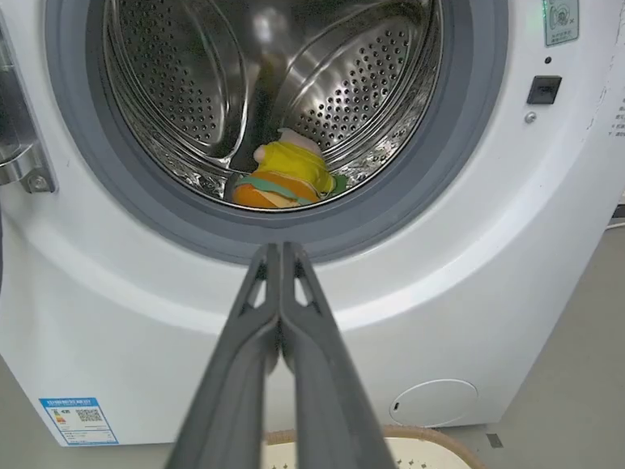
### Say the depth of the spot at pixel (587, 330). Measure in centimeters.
Somewhere near 75.2 centimeters.

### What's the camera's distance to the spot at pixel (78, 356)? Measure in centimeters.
Depth: 40.6 centimeters.

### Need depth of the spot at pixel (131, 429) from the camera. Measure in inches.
The depth is 19.4 inches.

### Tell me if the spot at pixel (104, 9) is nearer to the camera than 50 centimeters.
yes

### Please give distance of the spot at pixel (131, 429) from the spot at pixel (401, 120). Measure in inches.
approx 23.8 inches

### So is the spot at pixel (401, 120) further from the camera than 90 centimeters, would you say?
no

